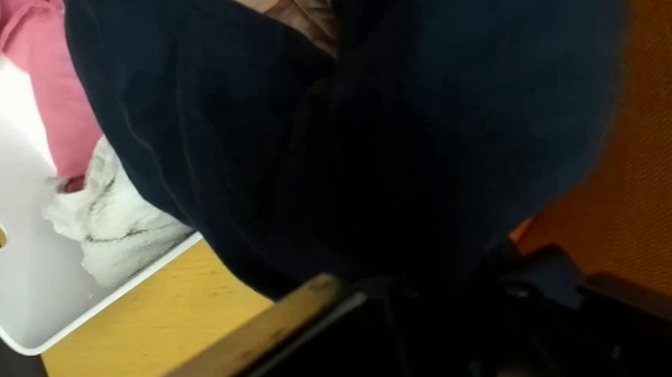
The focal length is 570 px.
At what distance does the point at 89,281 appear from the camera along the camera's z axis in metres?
0.53

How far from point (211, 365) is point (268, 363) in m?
0.01

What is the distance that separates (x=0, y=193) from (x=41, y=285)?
9.5cm

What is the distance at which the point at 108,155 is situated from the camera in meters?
0.44

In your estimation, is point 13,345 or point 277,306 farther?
point 13,345

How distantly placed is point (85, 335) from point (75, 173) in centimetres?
21.4

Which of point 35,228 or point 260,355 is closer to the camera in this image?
point 260,355

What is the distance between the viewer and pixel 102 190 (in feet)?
1.48

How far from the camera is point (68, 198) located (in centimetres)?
45.6

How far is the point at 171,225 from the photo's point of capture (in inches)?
18.00

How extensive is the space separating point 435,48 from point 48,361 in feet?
2.28

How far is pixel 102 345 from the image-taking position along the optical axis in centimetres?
65.4

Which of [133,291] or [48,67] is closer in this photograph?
[48,67]

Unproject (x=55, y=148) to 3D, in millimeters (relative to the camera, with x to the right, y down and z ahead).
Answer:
(-277, -40, 562)

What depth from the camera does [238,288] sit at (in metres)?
0.58

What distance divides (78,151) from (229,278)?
192 millimetres

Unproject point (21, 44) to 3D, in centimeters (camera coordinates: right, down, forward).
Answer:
(-29.6, -13.6, 54.1)

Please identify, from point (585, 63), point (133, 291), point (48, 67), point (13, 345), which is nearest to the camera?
point (585, 63)

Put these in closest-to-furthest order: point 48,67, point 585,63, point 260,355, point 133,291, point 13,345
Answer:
point 260,355
point 585,63
point 13,345
point 48,67
point 133,291

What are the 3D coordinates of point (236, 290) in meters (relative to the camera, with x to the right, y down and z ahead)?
(-0.103, 0.106, 0.584)

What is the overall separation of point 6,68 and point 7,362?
0.37 meters

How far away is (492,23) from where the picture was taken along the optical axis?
0.16 m

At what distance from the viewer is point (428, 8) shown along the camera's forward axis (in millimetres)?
164
